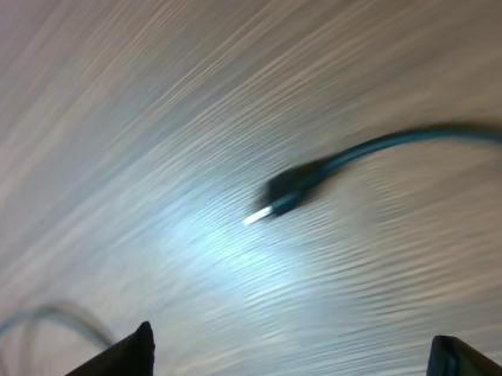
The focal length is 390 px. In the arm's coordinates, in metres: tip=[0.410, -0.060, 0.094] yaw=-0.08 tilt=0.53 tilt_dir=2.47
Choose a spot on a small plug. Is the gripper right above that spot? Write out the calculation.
Small plug: pixel (291, 185)
Going straight down, the gripper lands at: (391, 258)
Error right in the picture ≈ -0.054 m
Error up in the picture ≈ 0.033 m
Picture right, in the arm's axes = (cos(yaw), sin(yaw)) = (cos(-0.08), sin(-0.08)) = (0.997, -0.080)
Picture up, in the arm's axes = (-sin(yaw), cos(yaw)) = (0.080, 0.997)
Move = error right × picture right + error up × picture up = -0.054 × (0.997, -0.080) + 0.033 × (0.080, 0.997) = (-0.051, 0.037) m
New position = tip + move = (0.410, -0.060) + (-0.051, 0.037) = (0.359, -0.023) m
Distance to move = √((-0.051)² + 0.037²) = 0.063 m
Lined up (within 0.02 m)? 0.063 ≥ 0.02, so no
